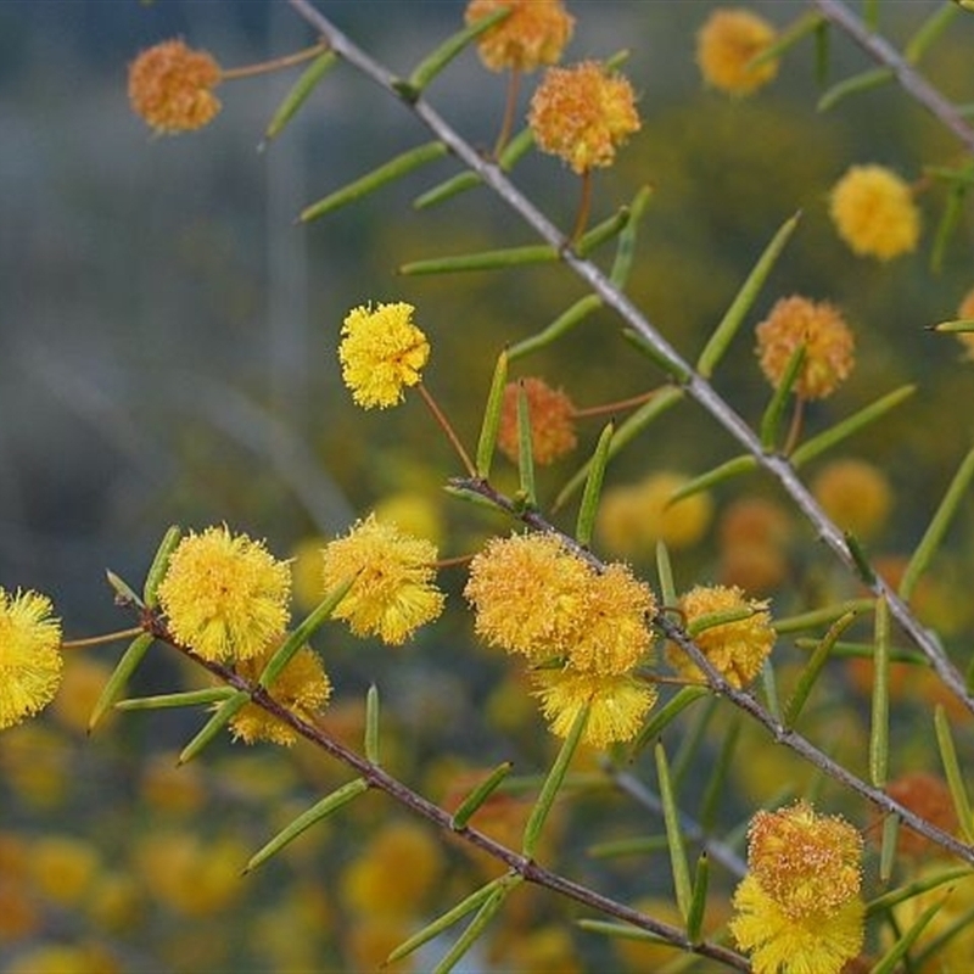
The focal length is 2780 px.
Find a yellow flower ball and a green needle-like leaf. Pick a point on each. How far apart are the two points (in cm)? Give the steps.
Yellow flower ball: pixel (224, 594), depth ≈ 19.3 cm
Green needle-like leaf: pixel (882, 699), depth ≈ 20.7 cm
Gap across the image ≈ 4.8 cm
Depth gap = 20.7 − 19.3 = 1.4 cm
Distance = √(gap across the image² + depth gap²) = √(4.8² + 1.4²) = 5.0 cm
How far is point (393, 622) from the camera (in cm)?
19.8
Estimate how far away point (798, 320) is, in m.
0.240
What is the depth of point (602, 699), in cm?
19.9
